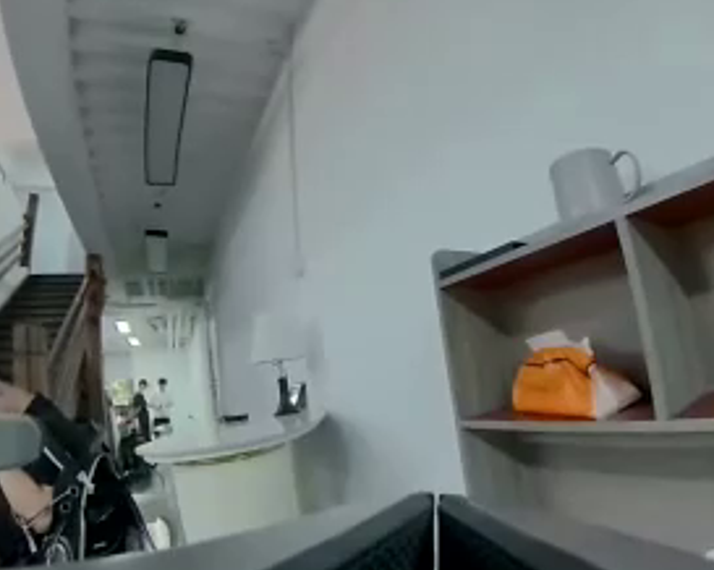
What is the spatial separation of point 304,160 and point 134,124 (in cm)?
158.6

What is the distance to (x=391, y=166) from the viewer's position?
0.966 m

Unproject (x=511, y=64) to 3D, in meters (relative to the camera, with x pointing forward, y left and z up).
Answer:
(0.601, -0.250, 0.388)

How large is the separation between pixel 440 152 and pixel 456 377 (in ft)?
1.549

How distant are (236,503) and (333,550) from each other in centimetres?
95.0

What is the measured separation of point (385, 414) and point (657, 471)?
2.328 feet

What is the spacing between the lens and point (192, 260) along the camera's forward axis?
4443 millimetres

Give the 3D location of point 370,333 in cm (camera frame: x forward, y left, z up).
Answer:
(107.4, -3.3, -13.1)

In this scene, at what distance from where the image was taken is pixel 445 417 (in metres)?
0.780

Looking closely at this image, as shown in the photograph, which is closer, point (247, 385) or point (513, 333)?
point (513, 333)

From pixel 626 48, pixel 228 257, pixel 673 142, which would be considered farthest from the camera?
pixel 228 257

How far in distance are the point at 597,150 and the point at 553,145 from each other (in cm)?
15.1

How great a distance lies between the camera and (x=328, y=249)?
133.9 cm

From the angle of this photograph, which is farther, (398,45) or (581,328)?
(398,45)

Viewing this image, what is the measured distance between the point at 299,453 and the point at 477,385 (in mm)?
1383

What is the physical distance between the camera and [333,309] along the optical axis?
130.2cm

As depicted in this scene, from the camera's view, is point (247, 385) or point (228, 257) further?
point (228, 257)

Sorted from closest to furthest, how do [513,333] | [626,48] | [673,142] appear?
[673,142]
[626,48]
[513,333]

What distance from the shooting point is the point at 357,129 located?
1.150m

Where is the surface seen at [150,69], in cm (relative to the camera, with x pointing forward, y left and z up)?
(162.6, 94.5, 94.7)

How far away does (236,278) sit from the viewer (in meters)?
2.854

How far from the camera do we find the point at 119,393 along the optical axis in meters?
4.303

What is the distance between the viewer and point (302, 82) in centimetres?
167.4
